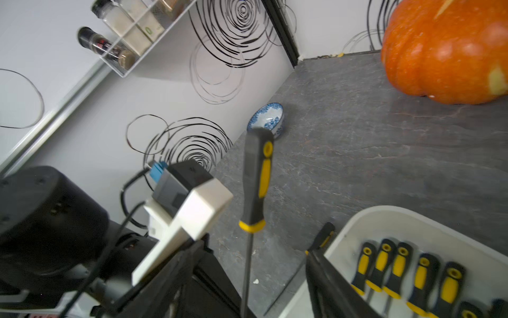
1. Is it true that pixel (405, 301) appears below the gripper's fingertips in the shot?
Yes.
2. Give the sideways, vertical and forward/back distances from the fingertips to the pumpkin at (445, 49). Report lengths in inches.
9.8 in to the right, 4.0 in up and 7.9 in forward from the fingertips.
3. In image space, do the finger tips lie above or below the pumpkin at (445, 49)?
The finger tips appear below the pumpkin at (445, 49) in the shot.
